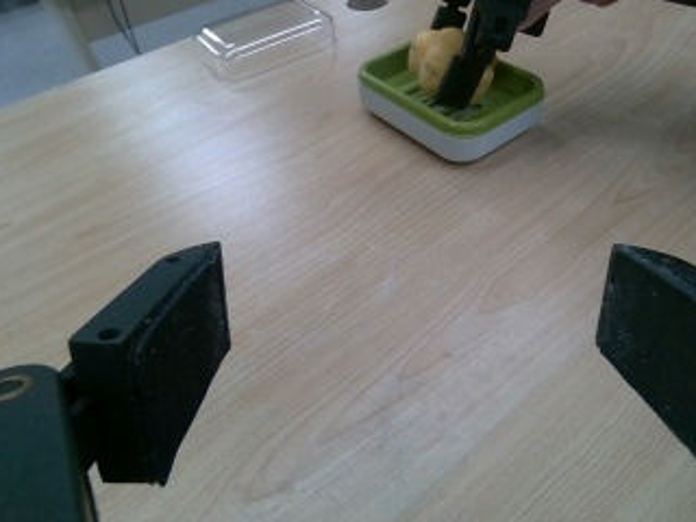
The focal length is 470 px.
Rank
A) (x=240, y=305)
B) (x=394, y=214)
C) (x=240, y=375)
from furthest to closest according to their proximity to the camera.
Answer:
(x=394, y=214)
(x=240, y=305)
(x=240, y=375)

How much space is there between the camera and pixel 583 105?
1.205ft

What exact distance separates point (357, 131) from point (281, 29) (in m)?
0.177

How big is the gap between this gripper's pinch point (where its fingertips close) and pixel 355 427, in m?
0.138

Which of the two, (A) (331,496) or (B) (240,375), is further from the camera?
(B) (240,375)

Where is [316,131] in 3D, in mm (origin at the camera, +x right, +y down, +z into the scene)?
(-25, -106, 387)

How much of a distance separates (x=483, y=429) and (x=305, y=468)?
84mm

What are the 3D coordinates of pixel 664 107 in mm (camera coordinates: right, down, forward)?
(246, -119, 354)

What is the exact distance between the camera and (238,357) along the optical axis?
259 mm

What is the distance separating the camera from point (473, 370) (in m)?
0.235

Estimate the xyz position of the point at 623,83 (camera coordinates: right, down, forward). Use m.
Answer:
(0.229, -0.147, 0.381)

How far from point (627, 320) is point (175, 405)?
8.4 cm

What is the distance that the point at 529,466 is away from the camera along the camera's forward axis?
0.667ft

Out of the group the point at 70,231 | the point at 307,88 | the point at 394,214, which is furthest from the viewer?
the point at 307,88

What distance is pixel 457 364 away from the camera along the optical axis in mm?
239

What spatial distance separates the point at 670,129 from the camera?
33.7cm

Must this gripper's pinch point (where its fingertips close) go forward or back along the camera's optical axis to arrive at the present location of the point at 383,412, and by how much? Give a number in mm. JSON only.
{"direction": "forward", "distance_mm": 117}

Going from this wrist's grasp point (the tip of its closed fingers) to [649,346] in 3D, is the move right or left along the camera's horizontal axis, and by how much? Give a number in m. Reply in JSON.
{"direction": "right", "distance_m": 0.041}

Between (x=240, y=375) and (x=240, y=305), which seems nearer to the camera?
(x=240, y=375)

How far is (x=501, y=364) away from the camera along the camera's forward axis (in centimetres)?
23.6

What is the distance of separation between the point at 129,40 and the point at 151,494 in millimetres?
1486

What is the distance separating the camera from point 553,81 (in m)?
0.394

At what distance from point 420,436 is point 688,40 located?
43.5cm

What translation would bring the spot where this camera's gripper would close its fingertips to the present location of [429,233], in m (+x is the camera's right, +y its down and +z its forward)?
(0.038, -0.019, 0.188)

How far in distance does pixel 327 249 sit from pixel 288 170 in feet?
0.291

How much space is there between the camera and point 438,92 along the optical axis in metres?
0.336

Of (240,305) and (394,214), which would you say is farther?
(394,214)
